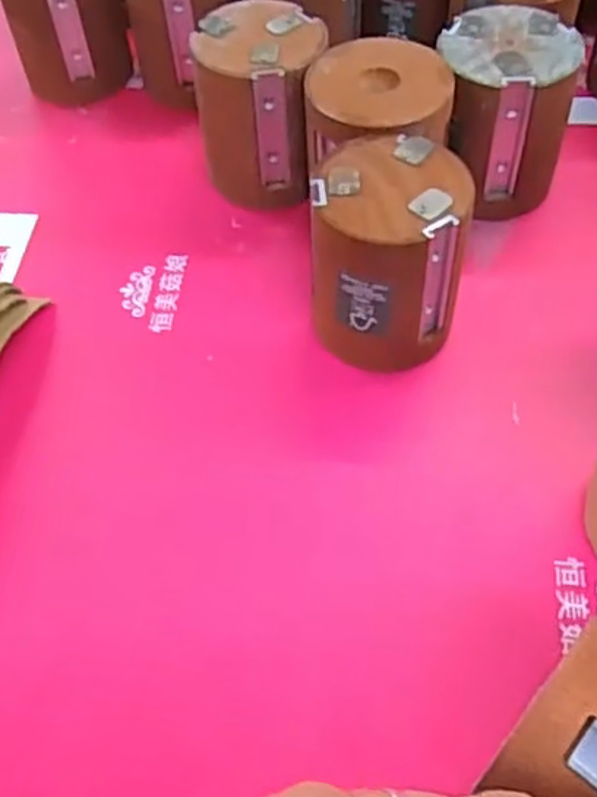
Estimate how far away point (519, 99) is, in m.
0.462
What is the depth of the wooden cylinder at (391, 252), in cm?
43.6
